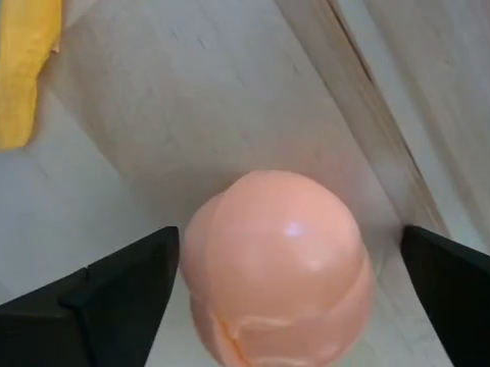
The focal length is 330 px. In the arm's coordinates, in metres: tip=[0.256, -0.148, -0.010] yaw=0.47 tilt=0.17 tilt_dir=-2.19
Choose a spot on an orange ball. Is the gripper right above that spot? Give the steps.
Orange ball: pixel (279, 273)
Going straight down, the gripper lands at: (299, 244)
Gap right in the image ≈ -0.003 m
Gap up in the image ≈ 0.013 m, ignoring height (the point only appears below the landing spot because of the viewpoint)
Image right, in the arm's axes = (cos(yaw), sin(yaw)) = (cos(0.47), sin(0.47)) = (0.892, 0.453)
Image up, in the arm's axes = (-sin(yaw), cos(yaw)) = (-0.453, 0.892)
Move = gap right × image right + gap up × image up = -0.003 × (0.892, 0.453) + 0.013 × (-0.453, 0.892) = (-0.009, 0.010) m
New position = tip + move = (0.256, -0.148) + (-0.009, 0.010) = (0.247, -0.138) m
Distance to move = √((-0.009)² + 0.010²) = 0.013 m
Lined up (within 0.02 m)? 0.013 < 0.02, so yes
